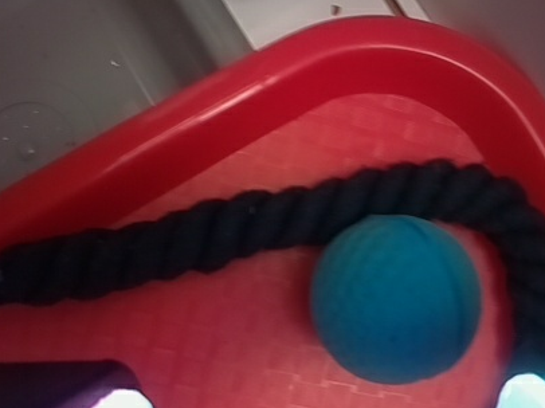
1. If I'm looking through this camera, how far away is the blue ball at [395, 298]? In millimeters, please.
97 millimeters
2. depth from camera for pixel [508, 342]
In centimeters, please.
12.7 centimeters
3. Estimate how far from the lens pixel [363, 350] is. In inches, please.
3.9 inches
